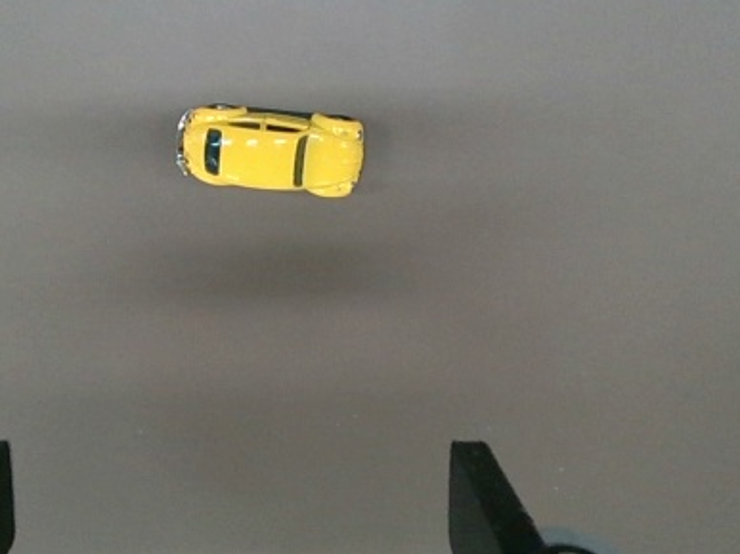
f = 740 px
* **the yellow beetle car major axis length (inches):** 4
